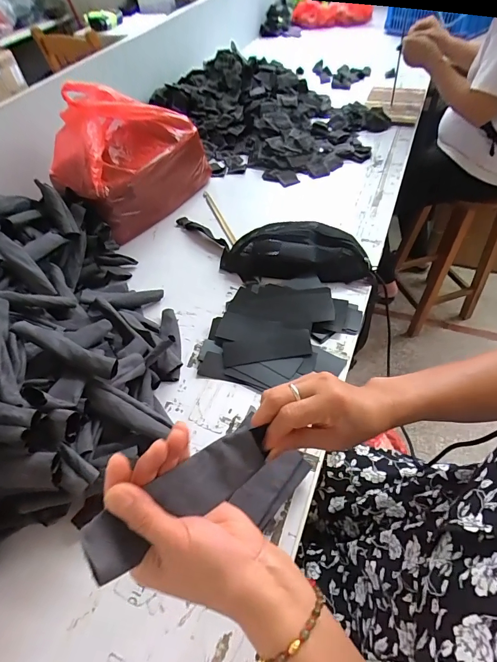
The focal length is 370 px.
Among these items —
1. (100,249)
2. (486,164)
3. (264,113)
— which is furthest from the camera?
(264,113)

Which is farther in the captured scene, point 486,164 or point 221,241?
point 486,164

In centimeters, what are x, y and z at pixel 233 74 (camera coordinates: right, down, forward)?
(-4.7, -80.8, 115.5)

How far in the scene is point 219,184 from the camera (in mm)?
1030

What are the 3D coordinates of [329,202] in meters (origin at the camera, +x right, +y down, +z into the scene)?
(0.205, -0.327, 0.931)

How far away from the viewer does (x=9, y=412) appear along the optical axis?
15.95 inches

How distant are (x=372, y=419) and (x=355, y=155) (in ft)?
3.06

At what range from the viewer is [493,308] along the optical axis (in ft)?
5.22

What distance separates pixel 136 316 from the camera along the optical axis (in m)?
0.66

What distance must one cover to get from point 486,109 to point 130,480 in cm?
114.0

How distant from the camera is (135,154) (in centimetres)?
82.7

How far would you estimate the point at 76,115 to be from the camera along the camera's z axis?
2.487ft

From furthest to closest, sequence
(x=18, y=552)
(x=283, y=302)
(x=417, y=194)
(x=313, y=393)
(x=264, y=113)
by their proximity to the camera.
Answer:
(x=417, y=194), (x=264, y=113), (x=283, y=302), (x=18, y=552), (x=313, y=393)

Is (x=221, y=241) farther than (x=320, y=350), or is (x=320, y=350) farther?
(x=221, y=241)

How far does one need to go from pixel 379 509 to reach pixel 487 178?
98.8 centimetres

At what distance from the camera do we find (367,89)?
1.33 m

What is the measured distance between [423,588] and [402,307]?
1.56 meters

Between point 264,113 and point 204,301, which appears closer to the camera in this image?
point 204,301

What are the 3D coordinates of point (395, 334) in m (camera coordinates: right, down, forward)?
(0.632, 0.017, 1.580)

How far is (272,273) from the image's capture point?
0.75m

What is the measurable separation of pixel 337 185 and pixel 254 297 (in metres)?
0.47

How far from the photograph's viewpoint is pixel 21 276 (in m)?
0.63

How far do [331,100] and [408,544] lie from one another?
4.494 feet
